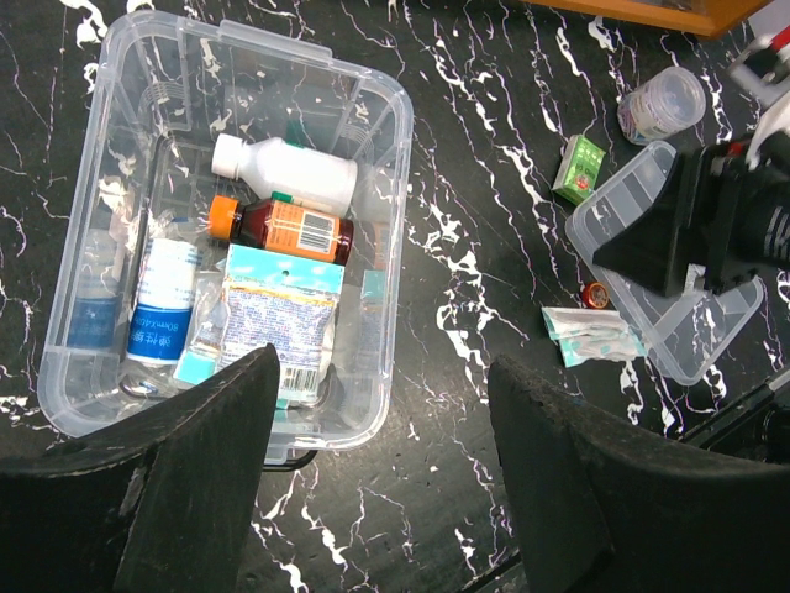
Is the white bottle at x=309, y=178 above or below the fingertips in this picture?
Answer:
Above
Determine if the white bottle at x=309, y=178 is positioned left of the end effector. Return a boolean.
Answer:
True
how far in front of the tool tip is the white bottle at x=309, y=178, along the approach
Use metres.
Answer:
0.204 m
